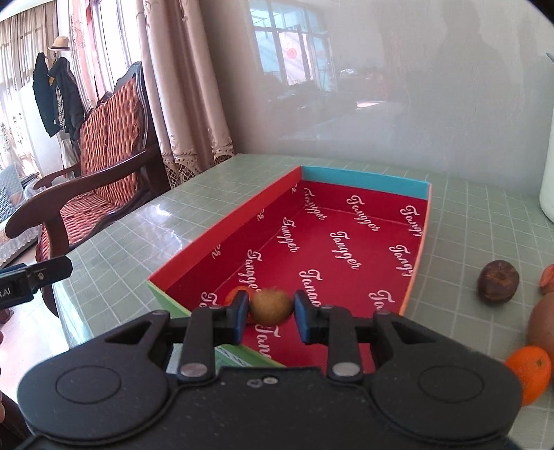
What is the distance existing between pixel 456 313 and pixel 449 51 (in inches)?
16.42

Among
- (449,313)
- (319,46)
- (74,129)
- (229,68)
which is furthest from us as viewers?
(74,129)

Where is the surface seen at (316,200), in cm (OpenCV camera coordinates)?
(6.0, -4.6, 33.7)

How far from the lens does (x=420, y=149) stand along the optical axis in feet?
1.347

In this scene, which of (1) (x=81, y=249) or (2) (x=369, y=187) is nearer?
(2) (x=369, y=187)

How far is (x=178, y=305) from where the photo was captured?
135 millimetres

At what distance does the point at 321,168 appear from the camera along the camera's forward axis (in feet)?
1.015

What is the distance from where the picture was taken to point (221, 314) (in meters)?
0.095

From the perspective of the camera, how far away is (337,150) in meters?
0.531

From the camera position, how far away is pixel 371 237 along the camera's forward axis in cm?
26.8

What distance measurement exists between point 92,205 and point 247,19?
3.829ft

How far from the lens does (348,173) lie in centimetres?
29.2

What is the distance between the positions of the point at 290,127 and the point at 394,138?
0.813ft

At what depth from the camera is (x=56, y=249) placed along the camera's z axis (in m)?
0.545

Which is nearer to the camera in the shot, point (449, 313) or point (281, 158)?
point (449, 313)

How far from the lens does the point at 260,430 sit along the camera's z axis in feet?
0.126

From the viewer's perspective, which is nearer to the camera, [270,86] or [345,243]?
[345,243]

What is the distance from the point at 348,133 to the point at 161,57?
507 mm

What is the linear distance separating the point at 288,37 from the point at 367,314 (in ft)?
1.835

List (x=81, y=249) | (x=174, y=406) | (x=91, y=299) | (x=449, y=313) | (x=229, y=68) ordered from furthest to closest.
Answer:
(x=229, y=68)
(x=81, y=249)
(x=91, y=299)
(x=449, y=313)
(x=174, y=406)

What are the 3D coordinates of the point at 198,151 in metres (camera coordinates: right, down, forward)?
(-0.204, -0.234, 0.671)

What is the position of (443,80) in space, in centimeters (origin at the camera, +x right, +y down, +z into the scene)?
(29.6, -26.8, 31.0)

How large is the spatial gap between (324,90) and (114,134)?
895 mm
